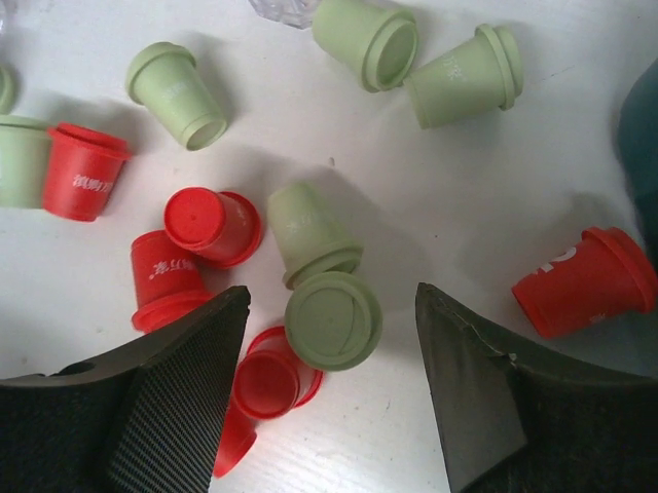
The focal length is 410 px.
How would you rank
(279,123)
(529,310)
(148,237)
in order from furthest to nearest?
(279,123) > (148,237) > (529,310)

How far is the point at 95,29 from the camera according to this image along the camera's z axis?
0.222 m

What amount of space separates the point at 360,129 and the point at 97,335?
16.7cm

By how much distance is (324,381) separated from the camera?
0.600ft

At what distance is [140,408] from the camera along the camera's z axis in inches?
2.71

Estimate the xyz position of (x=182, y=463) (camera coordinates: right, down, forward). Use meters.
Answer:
(-0.033, 0.047, 0.087)

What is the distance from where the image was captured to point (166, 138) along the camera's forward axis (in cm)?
20.8

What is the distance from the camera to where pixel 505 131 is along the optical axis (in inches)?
7.14

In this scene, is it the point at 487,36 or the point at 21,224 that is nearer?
the point at 487,36

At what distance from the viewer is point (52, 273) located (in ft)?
0.690

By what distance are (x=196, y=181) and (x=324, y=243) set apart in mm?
85

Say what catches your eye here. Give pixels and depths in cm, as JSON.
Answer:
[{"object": "green capsule", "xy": [331, 326], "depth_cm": 14.5}]

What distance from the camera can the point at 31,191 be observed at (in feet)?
0.640

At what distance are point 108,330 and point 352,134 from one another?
0.156 m

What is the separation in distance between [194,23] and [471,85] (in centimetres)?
14.9

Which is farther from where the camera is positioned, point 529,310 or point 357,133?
point 357,133

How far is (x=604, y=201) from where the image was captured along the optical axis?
17.1 cm

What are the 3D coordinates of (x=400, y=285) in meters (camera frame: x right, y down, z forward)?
(0.031, 0.016, 0.182)
